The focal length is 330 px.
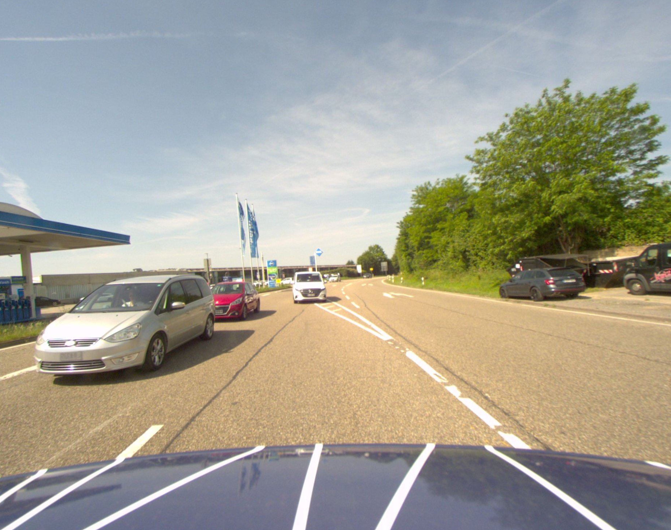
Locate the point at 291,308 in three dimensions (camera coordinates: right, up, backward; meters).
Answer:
(-2.40, -2.32, -17.16)

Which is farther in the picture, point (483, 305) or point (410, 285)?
point (410, 285)

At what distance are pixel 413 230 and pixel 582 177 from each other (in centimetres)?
2254

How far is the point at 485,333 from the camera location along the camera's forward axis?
342 inches

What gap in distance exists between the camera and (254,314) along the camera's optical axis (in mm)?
14678

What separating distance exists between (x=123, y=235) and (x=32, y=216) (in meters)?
6.97

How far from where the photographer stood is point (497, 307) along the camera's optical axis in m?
14.6

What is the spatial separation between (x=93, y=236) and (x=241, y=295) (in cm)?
1414

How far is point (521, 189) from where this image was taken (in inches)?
787

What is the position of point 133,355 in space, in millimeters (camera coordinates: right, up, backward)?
(-3218, -1444, -5037)

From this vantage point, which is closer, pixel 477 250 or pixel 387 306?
pixel 387 306

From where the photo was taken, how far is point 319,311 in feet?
50.2

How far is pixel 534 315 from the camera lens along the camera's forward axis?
1183cm

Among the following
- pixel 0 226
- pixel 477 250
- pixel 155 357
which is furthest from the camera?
pixel 477 250

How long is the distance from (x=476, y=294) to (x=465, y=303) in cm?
511

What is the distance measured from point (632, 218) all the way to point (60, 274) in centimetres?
6367

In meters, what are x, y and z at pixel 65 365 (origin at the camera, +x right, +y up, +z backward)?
(-3.96, -1.48, -4.57)

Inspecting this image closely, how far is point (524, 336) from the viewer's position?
27.1ft

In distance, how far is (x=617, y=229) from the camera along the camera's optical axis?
20.7 m

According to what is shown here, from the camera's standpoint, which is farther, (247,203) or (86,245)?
(247,203)

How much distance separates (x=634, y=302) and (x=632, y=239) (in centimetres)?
993

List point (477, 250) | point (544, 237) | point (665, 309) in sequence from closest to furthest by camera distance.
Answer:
point (665, 309), point (544, 237), point (477, 250)

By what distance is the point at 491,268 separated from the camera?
26.4 meters
